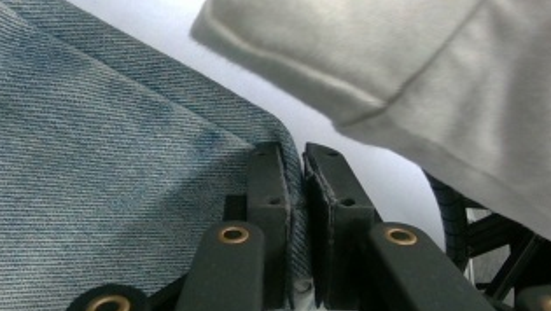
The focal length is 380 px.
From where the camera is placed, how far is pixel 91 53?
9.2 centimetres

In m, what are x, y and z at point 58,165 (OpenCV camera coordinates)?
(-0.052, 0.002, 0.088)

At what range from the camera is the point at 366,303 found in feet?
0.242

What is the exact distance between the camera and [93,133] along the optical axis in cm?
9.0

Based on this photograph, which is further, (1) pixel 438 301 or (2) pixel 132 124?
(2) pixel 132 124

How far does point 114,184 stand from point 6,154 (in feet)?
0.080

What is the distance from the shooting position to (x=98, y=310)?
5.4 cm

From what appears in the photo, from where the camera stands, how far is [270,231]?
0.077 metres

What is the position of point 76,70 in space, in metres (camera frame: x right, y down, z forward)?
(-0.049, -0.021, 0.090)

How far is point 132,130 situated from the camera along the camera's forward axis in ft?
0.306

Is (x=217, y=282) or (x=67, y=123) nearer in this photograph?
(x=217, y=282)

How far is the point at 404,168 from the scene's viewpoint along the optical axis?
22.7 centimetres

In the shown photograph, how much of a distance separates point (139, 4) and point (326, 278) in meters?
0.156

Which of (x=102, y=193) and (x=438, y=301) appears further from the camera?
(x=102, y=193)

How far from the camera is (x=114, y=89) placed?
9.3 centimetres

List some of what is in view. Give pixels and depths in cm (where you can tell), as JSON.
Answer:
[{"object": "denim", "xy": [62, 170], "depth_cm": 8.9}, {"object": "white sleeve", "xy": [457, 39]}]

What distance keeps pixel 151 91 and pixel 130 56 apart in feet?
0.033
